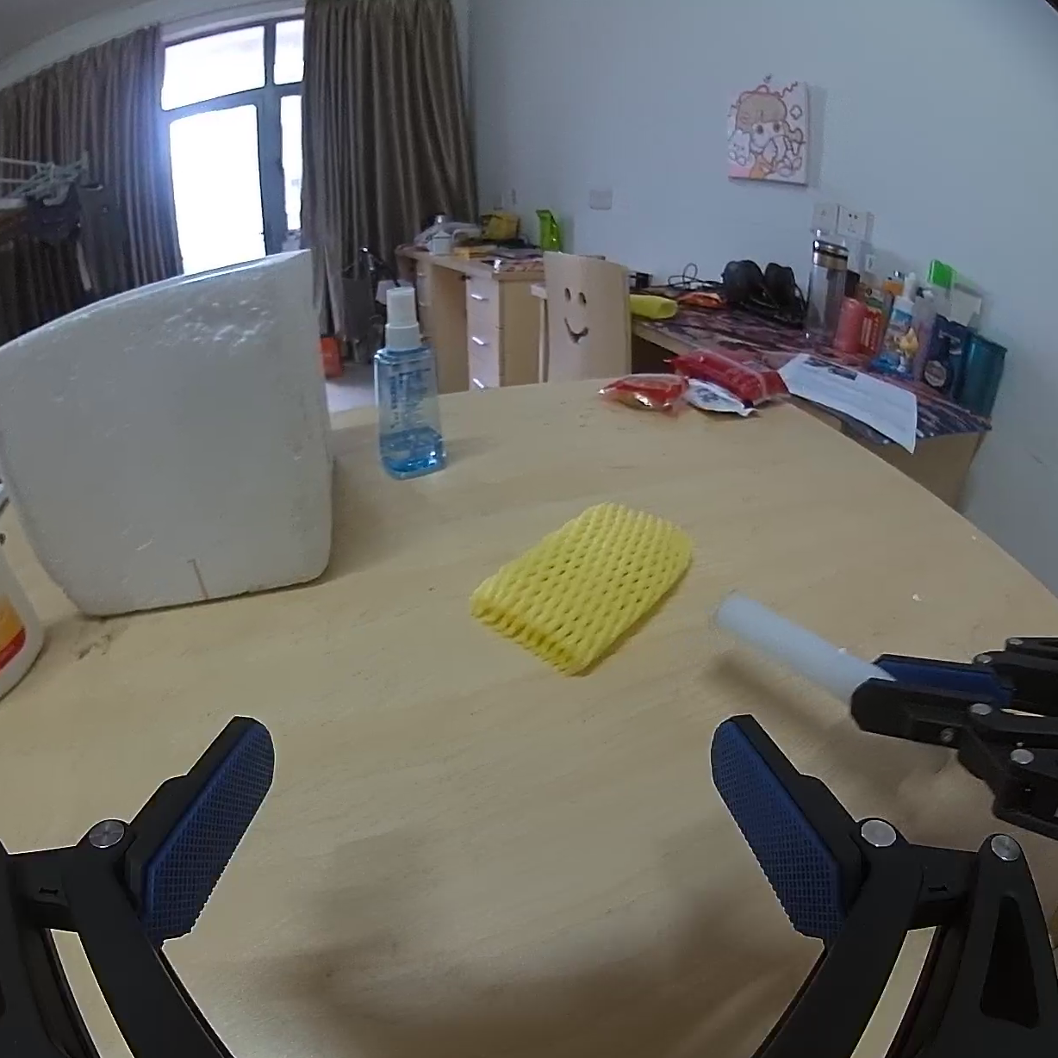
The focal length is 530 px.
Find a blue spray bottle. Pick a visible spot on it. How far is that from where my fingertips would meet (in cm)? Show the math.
Where the fingertips would meet: at (489, 703), depth ≈ 13.1 cm
Blue spray bottle: at (410, 406), depth ≈ 33.5 cm
Ahead = object depth − fingertip depth = 33.5 − 13.1 = 20.4 cm
Right of the fingertips ≈ -5.2 cm
Down from the fingertips ≈ -13.9 cm
Distance = √(ahead² + right² + down²) = √(20.4² + (-5.2)² + (-13.9)²) = 25.2 cm
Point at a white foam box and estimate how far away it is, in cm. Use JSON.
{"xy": [160, 440], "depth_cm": 19.6}
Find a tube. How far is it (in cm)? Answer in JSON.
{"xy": [789, 643], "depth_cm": 17.1}
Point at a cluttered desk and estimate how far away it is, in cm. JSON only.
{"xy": [832, 345], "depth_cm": 79.7}
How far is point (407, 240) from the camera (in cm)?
290.6
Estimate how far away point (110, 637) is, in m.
0.230
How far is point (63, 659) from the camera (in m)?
0.215
